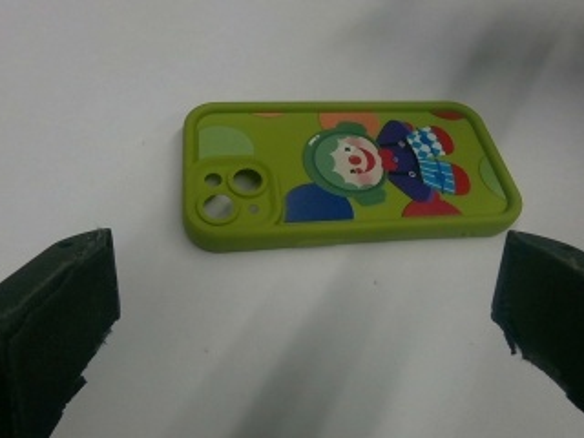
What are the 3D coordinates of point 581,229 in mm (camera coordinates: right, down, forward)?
(138, 5, 195)

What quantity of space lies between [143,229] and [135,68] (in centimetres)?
10.5

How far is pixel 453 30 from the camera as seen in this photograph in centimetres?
27.0

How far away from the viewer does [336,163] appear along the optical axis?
0.600ft

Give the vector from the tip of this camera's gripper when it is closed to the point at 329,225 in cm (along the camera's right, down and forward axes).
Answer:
(1.2, -0.5, 5.0)

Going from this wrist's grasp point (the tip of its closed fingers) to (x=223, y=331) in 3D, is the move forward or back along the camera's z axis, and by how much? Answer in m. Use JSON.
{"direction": "forward", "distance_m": 0.034}

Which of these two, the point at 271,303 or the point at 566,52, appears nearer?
the point at 271,303

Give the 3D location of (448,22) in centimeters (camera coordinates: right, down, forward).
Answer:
(10.6, -13.3, 27.4)

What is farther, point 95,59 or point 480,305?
point 95,59

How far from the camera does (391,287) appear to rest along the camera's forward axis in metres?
0.166

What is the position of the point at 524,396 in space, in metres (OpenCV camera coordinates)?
(0.086, 0.066, 0.151)

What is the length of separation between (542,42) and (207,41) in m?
0.224

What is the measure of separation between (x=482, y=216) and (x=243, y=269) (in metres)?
0.107

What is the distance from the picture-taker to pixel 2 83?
0.199m

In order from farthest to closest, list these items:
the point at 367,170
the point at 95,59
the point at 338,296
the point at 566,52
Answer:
the point at 566,52 → the point at 95,59 → the point at 367,170 → the point at 338,296

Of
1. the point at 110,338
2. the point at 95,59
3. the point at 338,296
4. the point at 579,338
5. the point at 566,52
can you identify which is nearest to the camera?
the point at 579,338

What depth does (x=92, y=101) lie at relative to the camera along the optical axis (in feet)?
0.653

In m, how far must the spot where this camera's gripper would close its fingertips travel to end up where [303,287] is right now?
0.051

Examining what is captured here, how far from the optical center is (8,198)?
16.4 centimetres

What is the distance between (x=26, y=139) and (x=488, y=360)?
224mm

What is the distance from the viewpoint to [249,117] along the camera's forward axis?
0.191m

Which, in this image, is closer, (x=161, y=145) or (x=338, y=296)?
(x=338, y=296)

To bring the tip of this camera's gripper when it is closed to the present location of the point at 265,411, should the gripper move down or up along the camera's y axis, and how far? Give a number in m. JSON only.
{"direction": "down", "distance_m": 0.059}

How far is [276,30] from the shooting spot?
0.248 meters

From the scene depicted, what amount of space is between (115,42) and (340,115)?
139 mm

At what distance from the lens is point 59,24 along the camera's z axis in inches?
8.97

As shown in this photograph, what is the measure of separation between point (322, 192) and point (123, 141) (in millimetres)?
100
